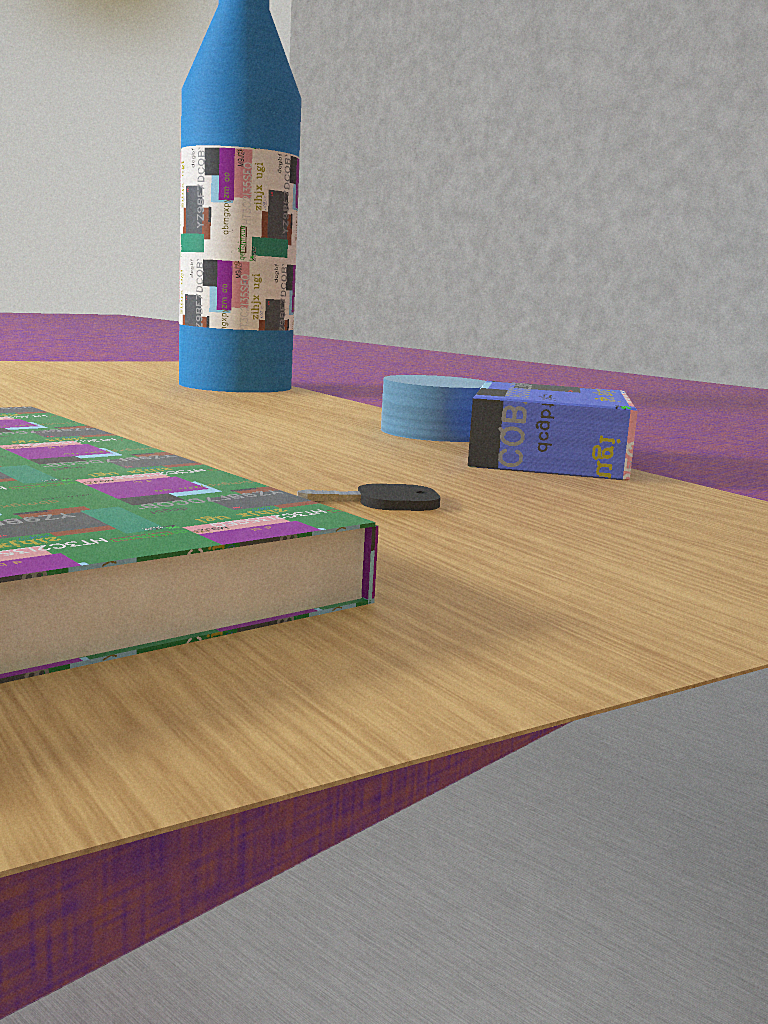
1. If I'm looking through this camera, how far away is point (x=168, y=582)?
a. 60.3cm
b. 20.0cm
c. 11.5cm
d. 34.8cm
b
2. If I'm looking through this camera, how far away is the key at (x=382, y=496)?
a. 71.4cm
b. 151.2cm
c. 319.9cm
d. 33.7cm
d
3. If I'm looking through this camera, how far away is point (x=81, y=934)?
a. 10.3cm
b. 14.5cm
b
4. If I'm looking through this camera, how far away is the cylinder at (x=428, y=407)?
a. 14.8cm
b. 26.7cm
c. 8.2cm
d. 48.3cm
d
